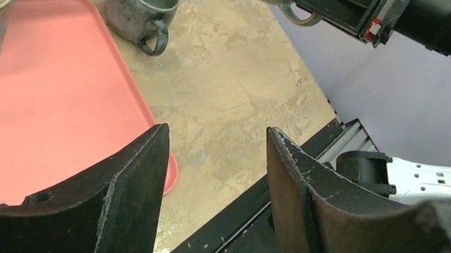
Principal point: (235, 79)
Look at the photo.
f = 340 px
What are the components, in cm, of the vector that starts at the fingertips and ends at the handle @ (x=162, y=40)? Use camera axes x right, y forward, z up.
[-8.8, 29.5, 7.6]
